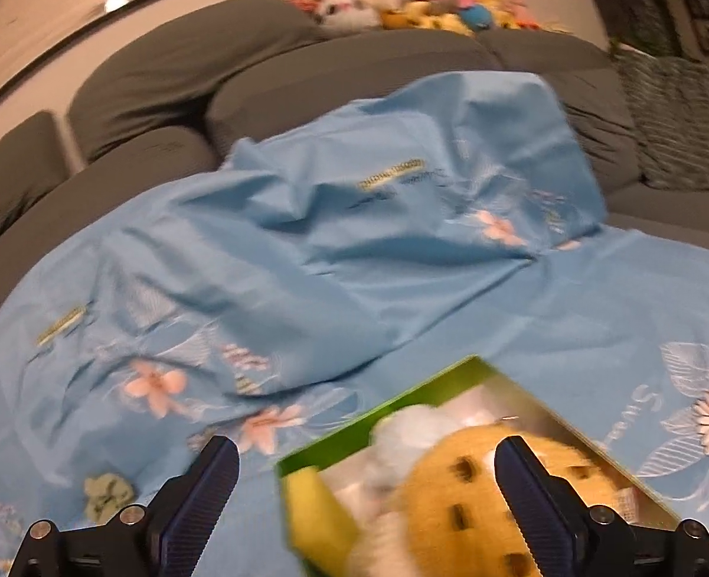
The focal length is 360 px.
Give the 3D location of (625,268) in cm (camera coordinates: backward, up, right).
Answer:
(-43.5, 4.5, 39.9)

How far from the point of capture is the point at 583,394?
0.290 metres

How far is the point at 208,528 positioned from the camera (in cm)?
7.6

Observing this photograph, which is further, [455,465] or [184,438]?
[184,438]

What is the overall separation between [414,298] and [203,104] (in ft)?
1.829

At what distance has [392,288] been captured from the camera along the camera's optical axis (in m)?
0.516

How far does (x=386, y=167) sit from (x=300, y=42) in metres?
0.430

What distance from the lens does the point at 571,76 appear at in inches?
32.98

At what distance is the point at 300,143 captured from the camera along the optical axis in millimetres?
496

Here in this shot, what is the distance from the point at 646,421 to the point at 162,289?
536mm

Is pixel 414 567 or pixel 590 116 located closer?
pixel 414 567

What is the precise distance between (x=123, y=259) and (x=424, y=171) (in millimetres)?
418

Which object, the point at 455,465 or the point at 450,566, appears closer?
the point at 450,566

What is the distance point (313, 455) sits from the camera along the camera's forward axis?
281 millimetres

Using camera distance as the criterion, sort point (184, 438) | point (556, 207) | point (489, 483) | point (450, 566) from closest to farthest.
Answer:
point (450, 566) → point (489, 483) → point (184, 438) → point (556, 207)

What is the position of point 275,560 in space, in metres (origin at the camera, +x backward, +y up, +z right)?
(-0.247, -0.231, -0.072)

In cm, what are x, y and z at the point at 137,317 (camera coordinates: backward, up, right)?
(-40.0, -2.7, -27.2)

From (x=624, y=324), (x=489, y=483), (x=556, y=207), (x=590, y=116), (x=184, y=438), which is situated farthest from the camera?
(x=590, y=116)

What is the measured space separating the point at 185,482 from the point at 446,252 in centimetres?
47.8

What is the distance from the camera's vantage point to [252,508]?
0.312 m

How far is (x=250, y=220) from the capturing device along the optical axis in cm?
49.4

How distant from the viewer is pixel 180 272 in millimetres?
411

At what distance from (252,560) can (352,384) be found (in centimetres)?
25.8
